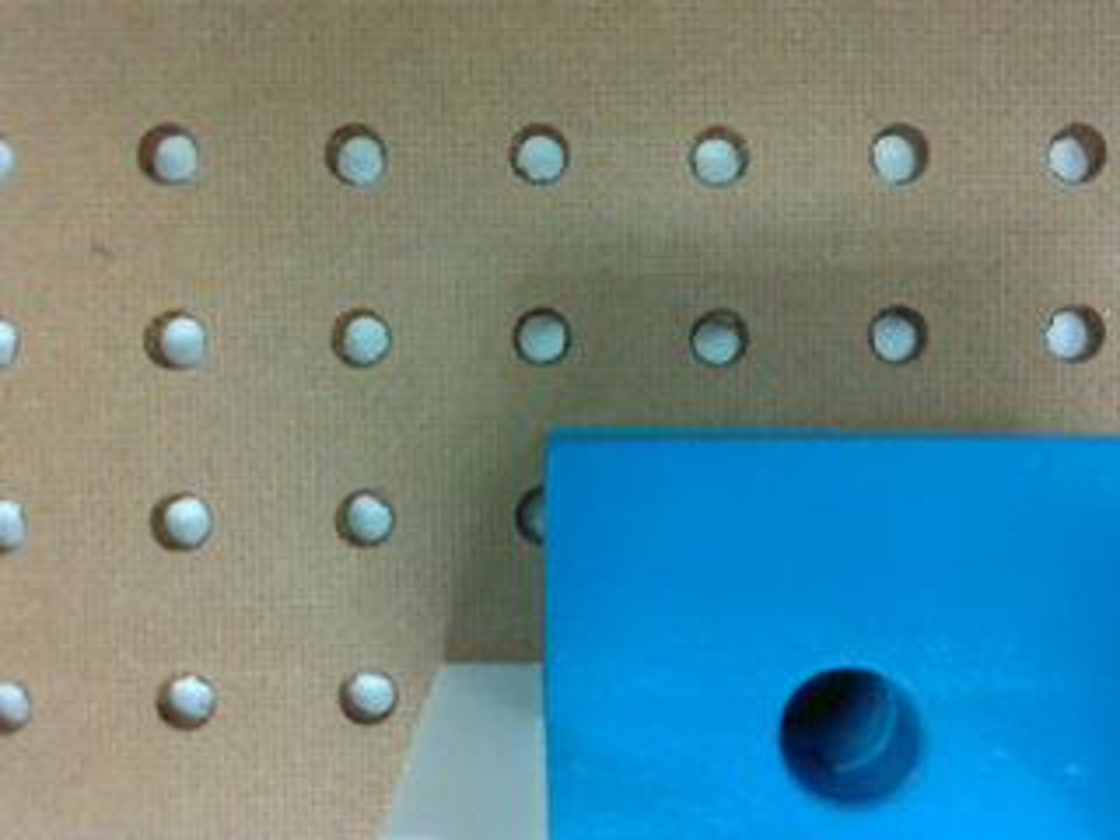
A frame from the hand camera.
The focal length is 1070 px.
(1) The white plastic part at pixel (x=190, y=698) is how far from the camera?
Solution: 15.3 cm
